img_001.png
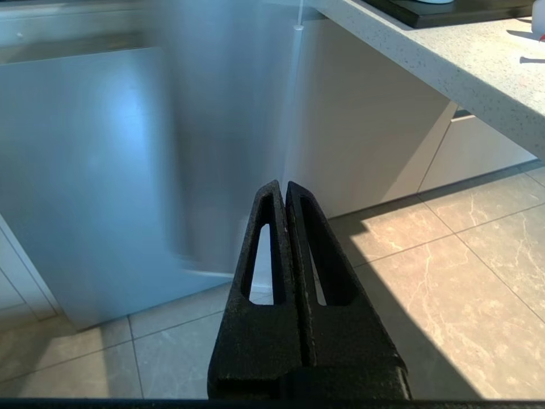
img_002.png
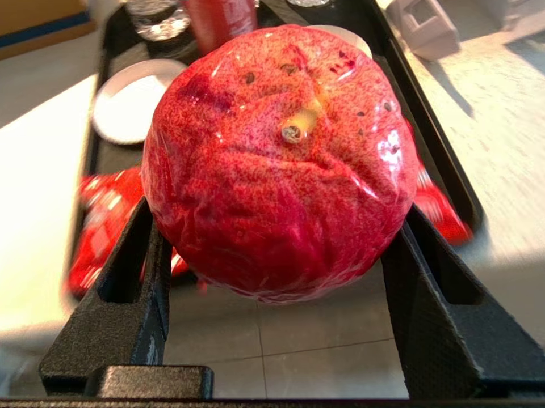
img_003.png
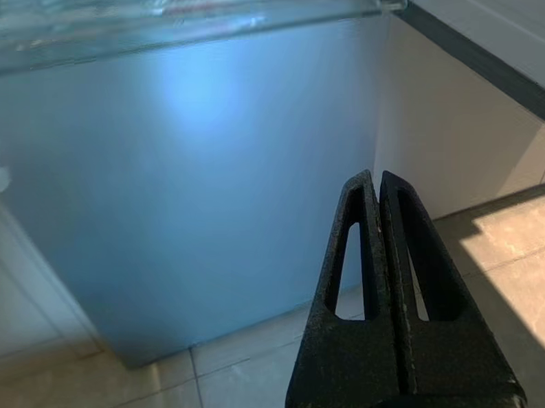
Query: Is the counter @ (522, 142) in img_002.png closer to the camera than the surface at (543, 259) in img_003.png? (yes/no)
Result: Yes.
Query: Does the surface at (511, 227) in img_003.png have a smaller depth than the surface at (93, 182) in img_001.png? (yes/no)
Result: No.
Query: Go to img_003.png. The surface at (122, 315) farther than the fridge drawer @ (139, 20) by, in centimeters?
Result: 51.5
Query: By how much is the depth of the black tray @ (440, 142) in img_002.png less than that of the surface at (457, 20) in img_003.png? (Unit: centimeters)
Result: 13.2
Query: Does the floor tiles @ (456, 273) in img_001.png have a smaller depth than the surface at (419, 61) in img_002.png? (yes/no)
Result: No.
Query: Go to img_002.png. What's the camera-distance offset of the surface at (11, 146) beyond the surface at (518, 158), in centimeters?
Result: 11.0
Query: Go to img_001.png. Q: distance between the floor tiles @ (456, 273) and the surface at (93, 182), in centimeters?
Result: 116.1
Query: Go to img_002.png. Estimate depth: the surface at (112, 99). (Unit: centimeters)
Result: 41.1
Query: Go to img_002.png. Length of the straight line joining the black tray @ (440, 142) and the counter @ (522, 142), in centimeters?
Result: 6.5
